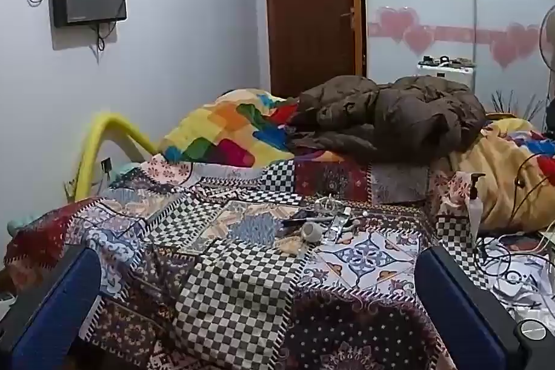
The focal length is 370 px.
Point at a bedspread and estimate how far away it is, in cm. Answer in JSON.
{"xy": [233, 315], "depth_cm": 59.7}
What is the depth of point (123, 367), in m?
0.903
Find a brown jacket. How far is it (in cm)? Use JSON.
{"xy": [415, 118], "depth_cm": 79.8}
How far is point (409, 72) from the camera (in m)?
2.375
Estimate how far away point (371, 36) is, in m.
2.404
